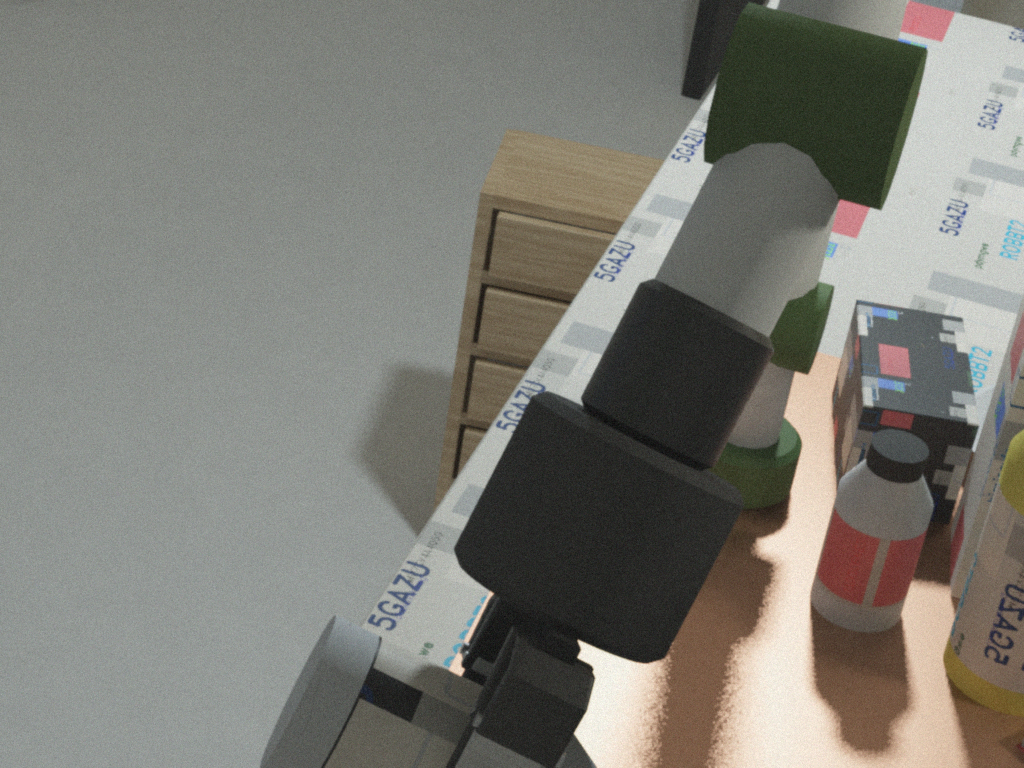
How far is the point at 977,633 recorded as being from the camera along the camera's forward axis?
1092 millimetres

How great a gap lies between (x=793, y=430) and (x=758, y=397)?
0.05m

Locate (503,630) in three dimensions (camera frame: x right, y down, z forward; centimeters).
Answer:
(-0.3, 8.0, 70.2)

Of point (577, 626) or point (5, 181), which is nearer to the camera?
point (577, 626)

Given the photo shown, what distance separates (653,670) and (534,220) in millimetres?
1252

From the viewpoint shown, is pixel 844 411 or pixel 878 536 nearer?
pixel 878 536

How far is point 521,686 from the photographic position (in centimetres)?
61.8

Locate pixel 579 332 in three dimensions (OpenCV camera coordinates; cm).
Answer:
(4.3, -3.3, 136.3)

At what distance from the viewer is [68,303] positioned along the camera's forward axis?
2.91 m

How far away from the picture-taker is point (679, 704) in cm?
107.1

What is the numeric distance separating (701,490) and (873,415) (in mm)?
581

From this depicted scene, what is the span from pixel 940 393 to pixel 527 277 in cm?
113.6

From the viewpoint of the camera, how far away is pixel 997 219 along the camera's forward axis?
1582mm

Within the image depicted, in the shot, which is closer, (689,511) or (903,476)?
(689,511)

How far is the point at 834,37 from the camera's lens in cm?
64.8

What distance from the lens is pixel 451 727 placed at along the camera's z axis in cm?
65.4

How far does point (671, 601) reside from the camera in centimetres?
65.0
